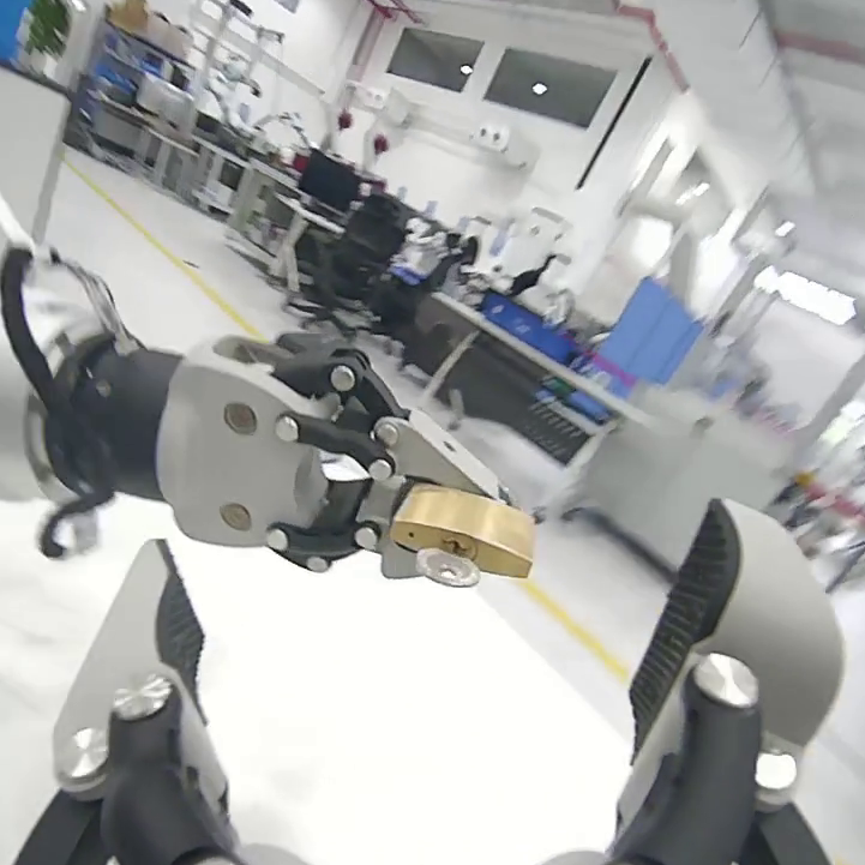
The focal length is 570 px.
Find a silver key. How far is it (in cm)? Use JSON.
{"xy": [452, 565], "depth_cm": 21.0}
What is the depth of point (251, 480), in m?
0.231
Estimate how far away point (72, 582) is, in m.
0.382
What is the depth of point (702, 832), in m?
0.076
